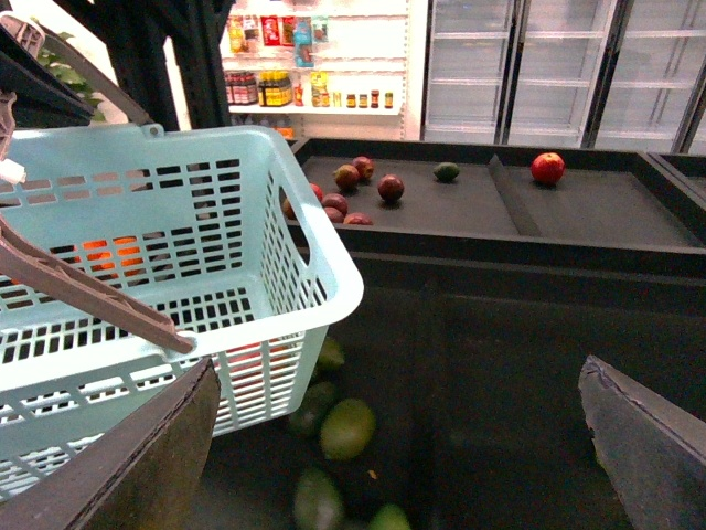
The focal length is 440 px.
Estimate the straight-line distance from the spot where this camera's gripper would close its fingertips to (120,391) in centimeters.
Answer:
24.0

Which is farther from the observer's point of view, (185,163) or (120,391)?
(185,163)

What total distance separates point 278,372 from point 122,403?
0.390 ft

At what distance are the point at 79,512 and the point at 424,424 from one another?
565 millimetres

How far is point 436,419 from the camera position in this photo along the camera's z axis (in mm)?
586

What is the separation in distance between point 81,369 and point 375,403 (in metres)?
0.43

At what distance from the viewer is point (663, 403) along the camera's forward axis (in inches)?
3.23

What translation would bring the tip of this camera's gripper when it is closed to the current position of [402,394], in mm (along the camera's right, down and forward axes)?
(60, 153, 519)

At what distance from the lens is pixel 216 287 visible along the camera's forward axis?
1.796ft

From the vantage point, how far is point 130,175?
17.80 inches

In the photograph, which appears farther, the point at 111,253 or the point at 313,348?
the point at 111,253

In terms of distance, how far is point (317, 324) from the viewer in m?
0.28

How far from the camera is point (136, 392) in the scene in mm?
274

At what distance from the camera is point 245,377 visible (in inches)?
14.89

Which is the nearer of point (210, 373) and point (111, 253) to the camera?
point (210, 373)

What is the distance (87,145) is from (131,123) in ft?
0.15

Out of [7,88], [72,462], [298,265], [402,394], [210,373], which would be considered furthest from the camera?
[402,394]

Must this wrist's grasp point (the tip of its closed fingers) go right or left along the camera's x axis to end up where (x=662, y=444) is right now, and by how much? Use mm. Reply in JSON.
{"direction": "right", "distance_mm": 46}

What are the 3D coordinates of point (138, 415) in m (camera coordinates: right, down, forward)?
(-0.038, 0.025, 0.076)

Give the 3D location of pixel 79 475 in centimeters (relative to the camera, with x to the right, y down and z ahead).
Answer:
(-4.1, 3.1, 6.5)

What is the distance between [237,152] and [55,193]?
7.10 inches

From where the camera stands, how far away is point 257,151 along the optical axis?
471 millimetres

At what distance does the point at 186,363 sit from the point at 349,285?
0.384 feet

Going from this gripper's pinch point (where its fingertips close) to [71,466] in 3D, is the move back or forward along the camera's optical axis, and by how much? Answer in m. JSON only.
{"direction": "back", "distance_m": 0.035}

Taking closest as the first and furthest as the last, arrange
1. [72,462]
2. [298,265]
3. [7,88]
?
[72,462], [7,88], [298,265]

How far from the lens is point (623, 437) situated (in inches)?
3.33

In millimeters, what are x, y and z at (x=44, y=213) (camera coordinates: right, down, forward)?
(-307, -56, 432)
